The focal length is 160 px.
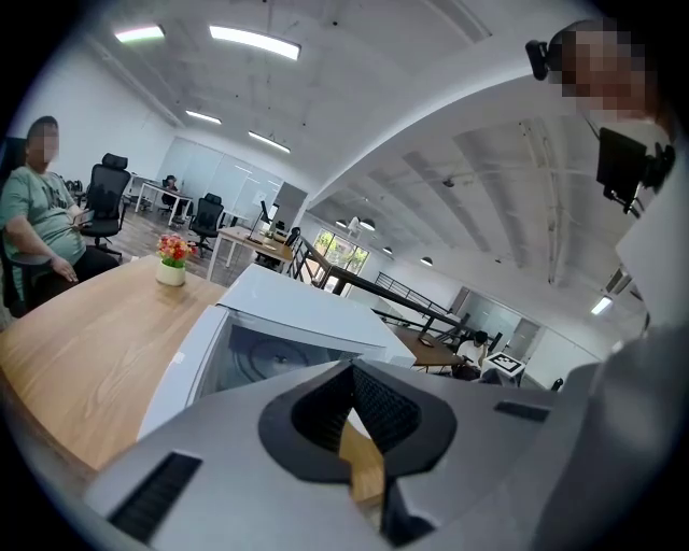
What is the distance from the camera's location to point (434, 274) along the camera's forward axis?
18.338ft

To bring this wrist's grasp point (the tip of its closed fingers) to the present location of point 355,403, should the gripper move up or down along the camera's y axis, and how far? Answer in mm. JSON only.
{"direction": "down", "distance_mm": 33}

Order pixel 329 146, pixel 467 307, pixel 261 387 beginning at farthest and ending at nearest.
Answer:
pixel 467 307 > pixel 329 146 > pixel 261 387

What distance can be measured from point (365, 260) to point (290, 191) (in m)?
3.35

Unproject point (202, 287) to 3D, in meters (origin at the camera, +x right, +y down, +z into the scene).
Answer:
(-0.609, 0.038, 0.554)

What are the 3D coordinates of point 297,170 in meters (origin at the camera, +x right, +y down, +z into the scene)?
(-1.443, -3.162, 4.112)

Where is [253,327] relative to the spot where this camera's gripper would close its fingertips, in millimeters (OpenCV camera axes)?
(-158, 25, 125)

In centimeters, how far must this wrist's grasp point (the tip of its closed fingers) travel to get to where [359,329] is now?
28.1

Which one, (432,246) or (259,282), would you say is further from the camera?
(432,246)

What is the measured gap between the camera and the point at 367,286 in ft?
4.49

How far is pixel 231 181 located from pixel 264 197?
102.7cm

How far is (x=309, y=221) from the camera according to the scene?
5.29 metres

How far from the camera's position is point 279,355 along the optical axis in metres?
0.44

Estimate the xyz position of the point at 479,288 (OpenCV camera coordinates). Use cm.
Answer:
(434.3, 32.8, 448.2)

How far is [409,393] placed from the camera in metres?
0.06

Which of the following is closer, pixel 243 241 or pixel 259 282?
pixel 259 282

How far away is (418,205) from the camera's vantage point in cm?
397.2

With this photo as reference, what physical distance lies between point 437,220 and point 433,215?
0.714 feet

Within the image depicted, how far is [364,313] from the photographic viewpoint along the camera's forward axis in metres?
0.51

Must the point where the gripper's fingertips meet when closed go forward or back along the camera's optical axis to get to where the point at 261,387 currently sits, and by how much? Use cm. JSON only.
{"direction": "back", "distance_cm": 4.2}

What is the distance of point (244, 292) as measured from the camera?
273 mm

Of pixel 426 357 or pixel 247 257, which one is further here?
pixel 247 257

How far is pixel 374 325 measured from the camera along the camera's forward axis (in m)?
0.45

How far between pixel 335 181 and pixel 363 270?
3537mm

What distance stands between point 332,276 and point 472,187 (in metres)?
3.25

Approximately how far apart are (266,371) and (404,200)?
4800 millimetres

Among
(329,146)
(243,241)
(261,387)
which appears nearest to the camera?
(261,387)
